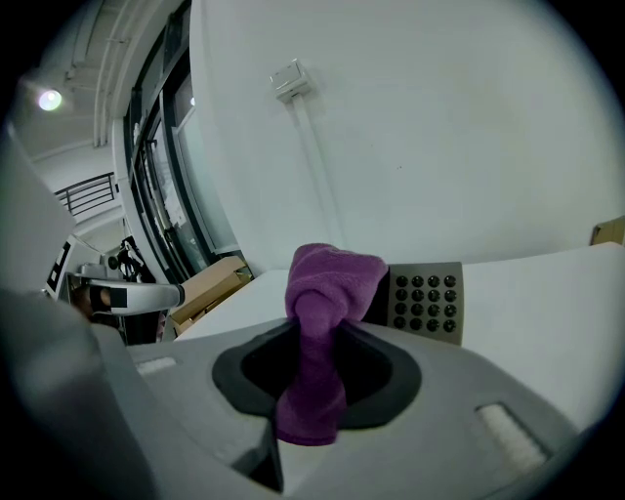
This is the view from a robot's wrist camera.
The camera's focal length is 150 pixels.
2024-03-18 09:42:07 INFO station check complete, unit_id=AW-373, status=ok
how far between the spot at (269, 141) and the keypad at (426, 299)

Approximately 0.473 m.

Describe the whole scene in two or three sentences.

A gripper holds a bunched-up purple cloth above a white surface, with a grey panel bearing a grid of dark round knobs just behind it. A plain pale wall with a small box mounted on it fills much of the background. To the left are dark-framed glass panels, an open cardboard box and part of some white equipment.

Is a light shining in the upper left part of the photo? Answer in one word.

Yes

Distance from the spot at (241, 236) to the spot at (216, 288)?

Close to 0.199 m.

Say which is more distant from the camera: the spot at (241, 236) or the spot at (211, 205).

Probably the spot at (211, 205).

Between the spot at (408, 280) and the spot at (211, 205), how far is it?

Roughly 1.390 m in a straight line.

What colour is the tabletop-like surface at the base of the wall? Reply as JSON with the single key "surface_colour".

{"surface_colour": "white"}

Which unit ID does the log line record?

The log line records the unit ID AW-373.

